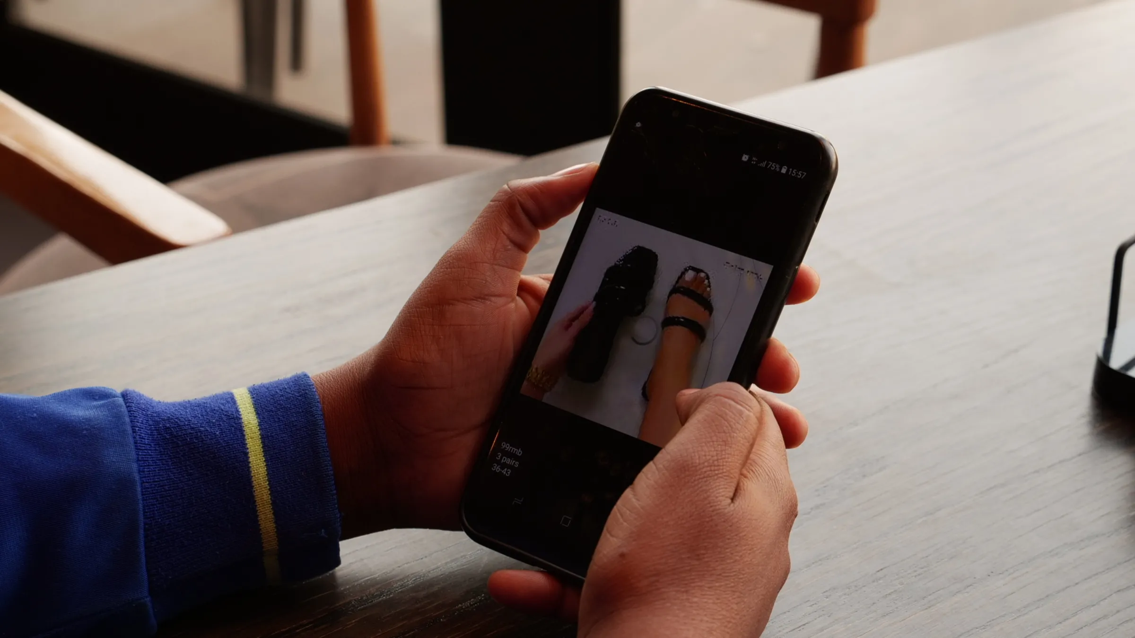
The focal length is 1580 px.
Looking through the camera, the point at (1130, 458) is about 0.446 m away.
From the lens, the black smartphone near (642, 317) is about 0.450 m away.
The point at (837, 450) sits 0.454 m from the camera.
Seen from the camera, the point at (275, 310) lies at a depth of 0.517 m.
Along the camera's viewing axis, the point at (170, 332) is 0.507 m out.
